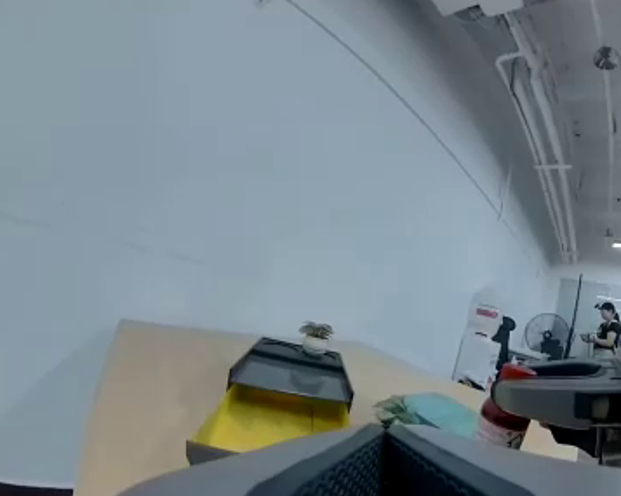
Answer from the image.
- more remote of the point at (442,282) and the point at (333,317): the point at (442,282)
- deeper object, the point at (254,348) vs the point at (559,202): the point at (559,202)
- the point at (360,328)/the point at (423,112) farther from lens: the point at (423,112)
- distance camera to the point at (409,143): 4.9 feet
